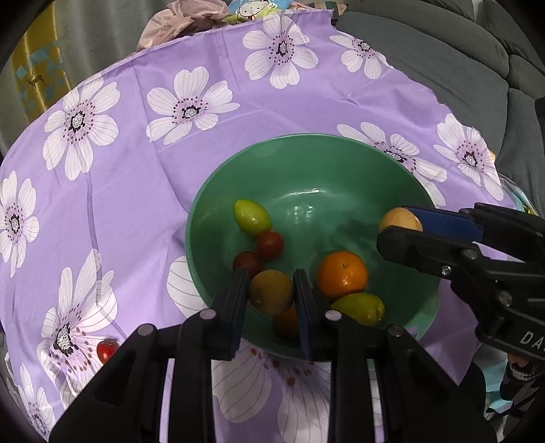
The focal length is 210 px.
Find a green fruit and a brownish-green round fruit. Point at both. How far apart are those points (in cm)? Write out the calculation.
Green fruit: pixel (252, 219), depth: about 20.7 cm
Brownish-green round fruit: pixel (271, 288), depth: about 10.3 cm
Offset across the image: about 4.2 cm
Depth offset = 20.7 - 10.3 = 10.4 cm
Total distance = sqrt(offset across the image^2 + depth offset^2) = sqrt(4.2^2 + 10.4^2) = 11.2 cm
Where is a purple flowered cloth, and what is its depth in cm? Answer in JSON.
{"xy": [103, 179], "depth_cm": 31.9}
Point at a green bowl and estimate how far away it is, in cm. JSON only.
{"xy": [326, 191], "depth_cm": 24.0}
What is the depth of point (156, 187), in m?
0.274
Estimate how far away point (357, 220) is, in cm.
22.5
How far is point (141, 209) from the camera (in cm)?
25.7
